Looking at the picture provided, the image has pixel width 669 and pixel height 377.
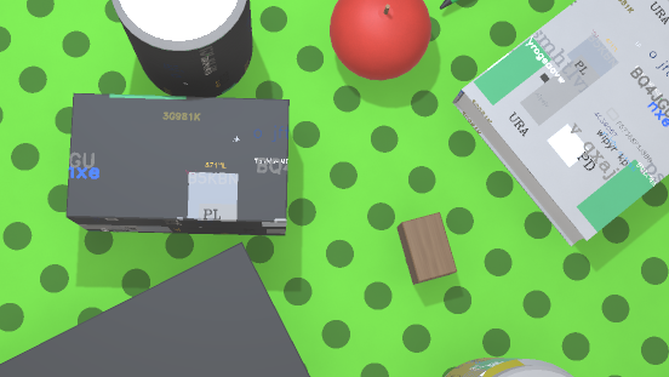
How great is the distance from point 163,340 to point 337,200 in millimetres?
146

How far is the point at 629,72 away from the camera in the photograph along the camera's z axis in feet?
1.927

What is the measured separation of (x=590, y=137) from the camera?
579 mm

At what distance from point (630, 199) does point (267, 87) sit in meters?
0.238

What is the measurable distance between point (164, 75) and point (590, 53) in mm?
264

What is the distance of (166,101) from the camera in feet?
1.742

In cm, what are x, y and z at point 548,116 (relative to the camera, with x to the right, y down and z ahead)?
(13.2, -4.4, 57.9)

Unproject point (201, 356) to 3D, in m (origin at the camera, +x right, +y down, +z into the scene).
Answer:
(-0.075, 0.095, 0.519)

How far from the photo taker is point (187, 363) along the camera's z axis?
1.699 feet

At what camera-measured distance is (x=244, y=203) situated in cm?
52.4

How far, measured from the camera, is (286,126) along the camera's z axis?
53.3 centimetres

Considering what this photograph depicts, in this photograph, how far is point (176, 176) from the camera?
524mm

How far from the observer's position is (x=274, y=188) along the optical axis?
52.6cm

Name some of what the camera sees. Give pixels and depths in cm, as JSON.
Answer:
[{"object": "book", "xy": [622, 87], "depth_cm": 58.5}, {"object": "box", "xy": [178, 164], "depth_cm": 52.5}]
